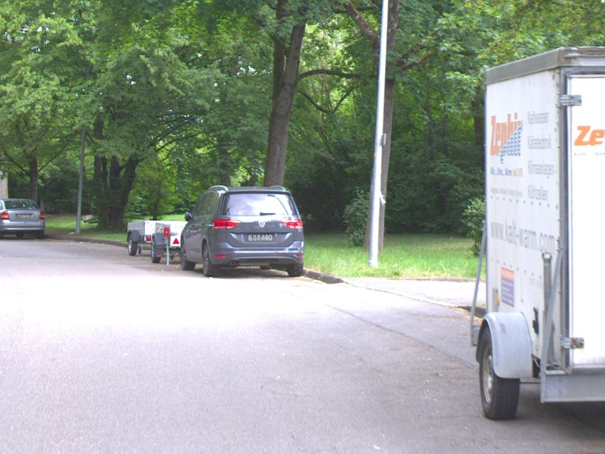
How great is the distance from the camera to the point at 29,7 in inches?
2171

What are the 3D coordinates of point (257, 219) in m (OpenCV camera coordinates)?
(-0.79, -0.13, 28.16)

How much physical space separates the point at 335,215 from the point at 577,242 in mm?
52509

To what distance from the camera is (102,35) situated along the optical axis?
53393mm

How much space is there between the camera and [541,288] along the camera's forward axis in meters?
10.5

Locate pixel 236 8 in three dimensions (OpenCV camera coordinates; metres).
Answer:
(-1.63, -5.39, 39.79)

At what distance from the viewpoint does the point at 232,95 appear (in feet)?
178

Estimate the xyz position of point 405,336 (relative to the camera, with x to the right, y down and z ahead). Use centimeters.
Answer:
(104, 110, 1617)

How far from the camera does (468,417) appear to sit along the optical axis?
424 inches

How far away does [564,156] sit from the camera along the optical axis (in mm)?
9758

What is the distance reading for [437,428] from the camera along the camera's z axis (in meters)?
10.3

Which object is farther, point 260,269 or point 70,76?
point 70,76

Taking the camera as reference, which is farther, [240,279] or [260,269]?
[260,269]

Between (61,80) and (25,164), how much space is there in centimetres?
2477

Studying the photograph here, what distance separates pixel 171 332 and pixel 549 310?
6.70 metres

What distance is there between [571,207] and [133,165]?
50.0 m

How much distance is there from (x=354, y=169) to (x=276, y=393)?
50.9m

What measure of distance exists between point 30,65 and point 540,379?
44.7m

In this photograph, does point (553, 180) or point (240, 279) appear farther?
point (240, 279)

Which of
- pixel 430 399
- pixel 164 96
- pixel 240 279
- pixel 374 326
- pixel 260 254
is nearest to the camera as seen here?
pixel 430 399

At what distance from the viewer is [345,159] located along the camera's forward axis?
59796 millimetres

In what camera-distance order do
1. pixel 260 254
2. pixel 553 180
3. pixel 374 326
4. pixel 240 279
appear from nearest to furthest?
pixel 553 180 → pixel 374 326 → pixel 240 279 → pixel 260 254

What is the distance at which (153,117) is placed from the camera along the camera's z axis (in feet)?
176
